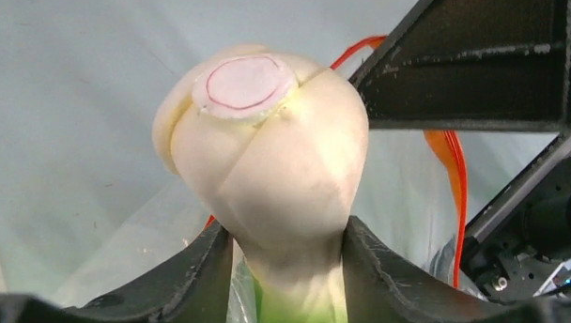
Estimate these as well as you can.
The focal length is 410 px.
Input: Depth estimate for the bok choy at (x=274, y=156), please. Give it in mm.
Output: 103
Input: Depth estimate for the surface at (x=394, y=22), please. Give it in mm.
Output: 476
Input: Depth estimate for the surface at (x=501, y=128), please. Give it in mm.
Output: 130
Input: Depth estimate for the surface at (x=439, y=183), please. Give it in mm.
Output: 425
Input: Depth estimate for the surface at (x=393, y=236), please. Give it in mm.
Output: 399
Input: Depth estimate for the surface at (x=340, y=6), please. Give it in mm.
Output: 469
